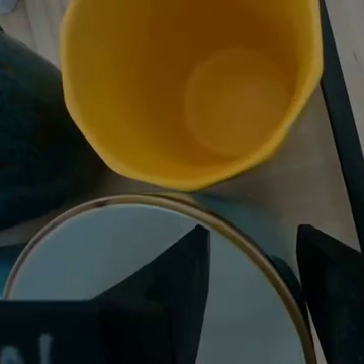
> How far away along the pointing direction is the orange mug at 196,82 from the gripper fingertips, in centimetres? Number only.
10.9
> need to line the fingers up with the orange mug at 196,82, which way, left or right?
left
